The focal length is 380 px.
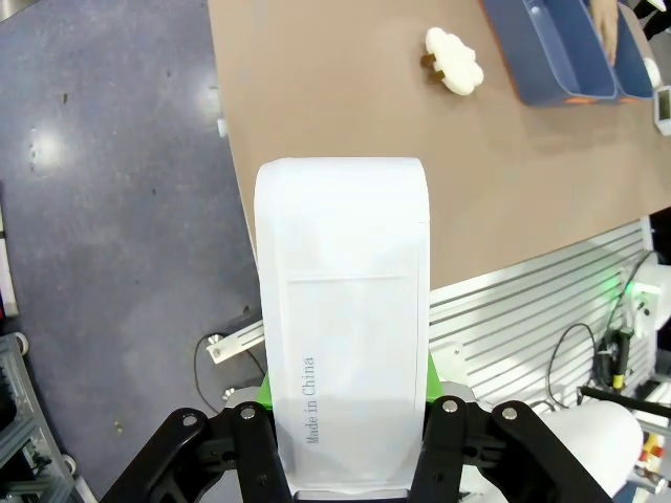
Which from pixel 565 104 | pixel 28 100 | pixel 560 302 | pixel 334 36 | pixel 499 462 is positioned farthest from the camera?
pixel 28 100

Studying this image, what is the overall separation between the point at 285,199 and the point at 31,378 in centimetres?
153.5

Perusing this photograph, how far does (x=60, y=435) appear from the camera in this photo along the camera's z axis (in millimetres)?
1064

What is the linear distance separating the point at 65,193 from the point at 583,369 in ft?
5.51

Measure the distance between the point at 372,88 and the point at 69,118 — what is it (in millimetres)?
1226

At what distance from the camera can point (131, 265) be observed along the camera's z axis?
1169 millimetres

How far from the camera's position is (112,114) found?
1.13 meters

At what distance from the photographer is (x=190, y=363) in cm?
122.3

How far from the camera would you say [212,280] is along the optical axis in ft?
4.09

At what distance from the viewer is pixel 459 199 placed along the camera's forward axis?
490mm

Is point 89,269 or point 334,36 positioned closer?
point 334,36

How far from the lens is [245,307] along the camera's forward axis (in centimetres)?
127.7

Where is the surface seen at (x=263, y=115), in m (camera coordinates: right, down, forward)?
(-0.082, -0.165, 0.417)

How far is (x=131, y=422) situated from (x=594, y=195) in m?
1.53

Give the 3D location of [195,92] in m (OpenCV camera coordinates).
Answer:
(-0.500, -0.593, 1.219)

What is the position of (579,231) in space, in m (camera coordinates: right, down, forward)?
(0.424, -0.045, 0.563)

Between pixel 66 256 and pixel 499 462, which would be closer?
pixel 499 462

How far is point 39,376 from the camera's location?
1.05 m

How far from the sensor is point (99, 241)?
1134 millimetres

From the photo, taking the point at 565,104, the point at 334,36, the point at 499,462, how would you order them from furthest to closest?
the point at 565,104, the point at 334,36, the point at 499,462

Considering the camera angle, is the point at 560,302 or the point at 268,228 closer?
the point at 268,228

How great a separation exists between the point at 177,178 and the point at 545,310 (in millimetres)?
1171

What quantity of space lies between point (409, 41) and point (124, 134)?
3.583ft
